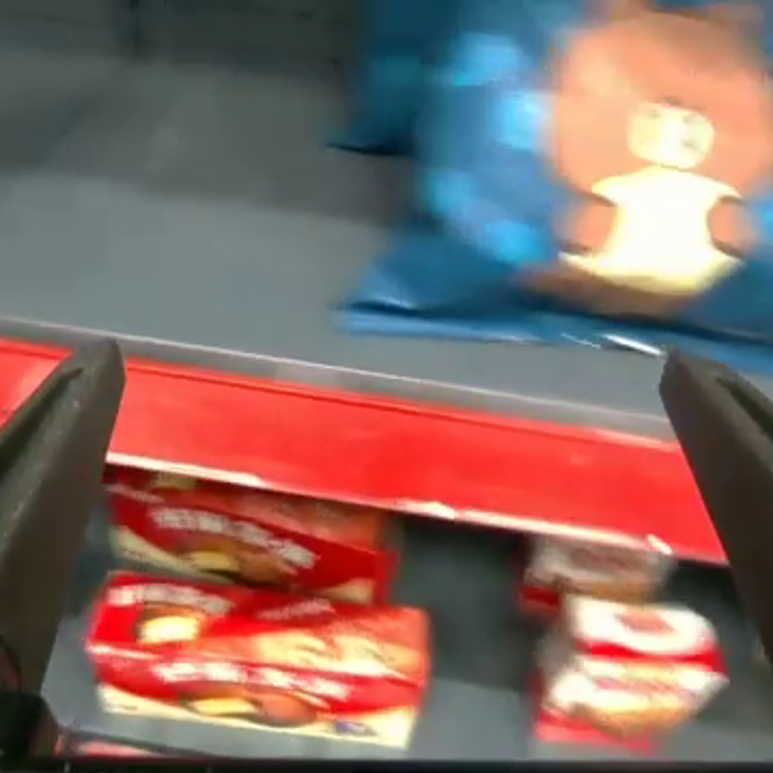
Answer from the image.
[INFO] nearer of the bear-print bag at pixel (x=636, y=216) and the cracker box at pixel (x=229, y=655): bear-print bag
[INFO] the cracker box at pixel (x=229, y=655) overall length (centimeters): 24.4
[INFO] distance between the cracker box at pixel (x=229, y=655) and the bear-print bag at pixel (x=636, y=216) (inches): 15.8
